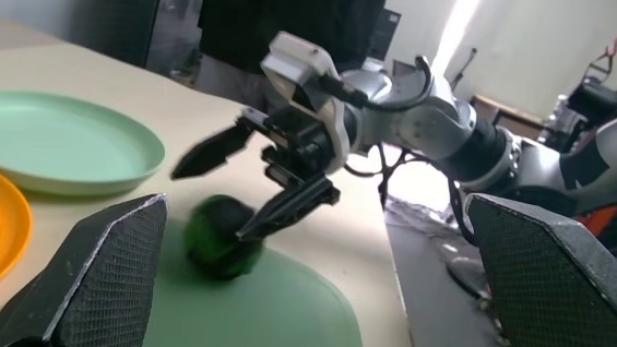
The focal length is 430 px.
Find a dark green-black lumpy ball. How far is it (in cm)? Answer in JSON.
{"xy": [216, 252], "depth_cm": 28.9}
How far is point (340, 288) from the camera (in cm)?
36.3
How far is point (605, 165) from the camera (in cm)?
34.4
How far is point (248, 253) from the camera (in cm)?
29.7
